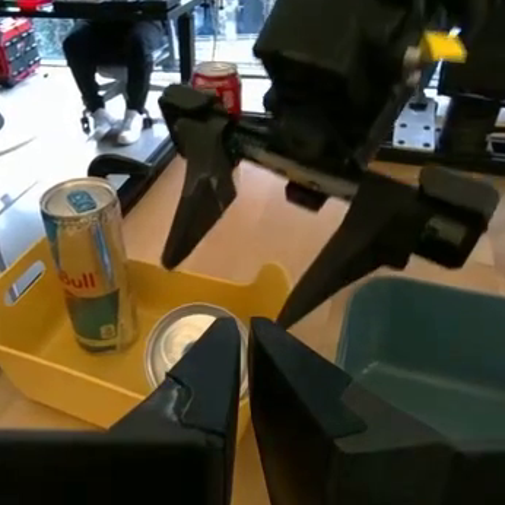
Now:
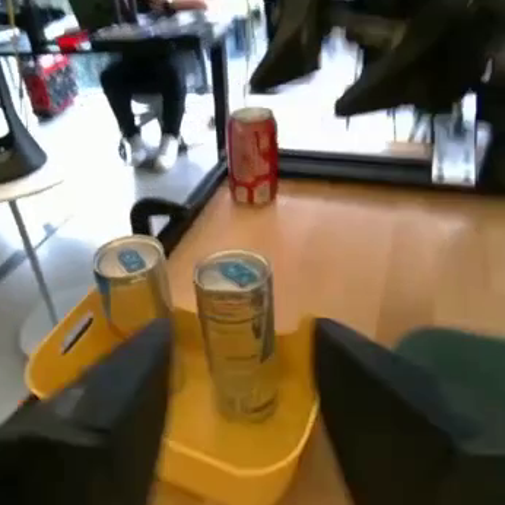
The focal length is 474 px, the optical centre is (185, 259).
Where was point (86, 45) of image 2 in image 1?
[48, 7]
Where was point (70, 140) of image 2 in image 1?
[31, 110]
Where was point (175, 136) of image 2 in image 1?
[140, 112]
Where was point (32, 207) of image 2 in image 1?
out of view
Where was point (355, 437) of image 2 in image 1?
on the gripper
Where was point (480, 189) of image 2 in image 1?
[439, 153]
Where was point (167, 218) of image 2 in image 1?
[126, 176]
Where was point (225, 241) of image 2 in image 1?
hidden
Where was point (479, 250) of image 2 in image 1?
hidden
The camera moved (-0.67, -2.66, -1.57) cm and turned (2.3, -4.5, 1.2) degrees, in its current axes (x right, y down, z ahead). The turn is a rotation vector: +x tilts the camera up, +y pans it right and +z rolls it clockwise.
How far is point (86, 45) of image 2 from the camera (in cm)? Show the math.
In image 1: (48, 7)
Lens distortion: small
With the camera's turn undone = (48, 7) rotated by (-2.3, 4.5, -1.2) degrees = (85, 38)
Parallax in y = 38 - 45 = -7 px, too small to triangulate
Estimated depth ≈ 211.8 cm
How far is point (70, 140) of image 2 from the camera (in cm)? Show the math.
In image 1: (31, 110)
Lens distortion: small
With the camera's turn undone = (31, 110) rotated by (-2.3, 4.5, -1.2) degrees = (70, 136)
Parallax in y = 136 - 140 = -4 px, too small to triangulate
Estimated depth ≈ 341.2 cm
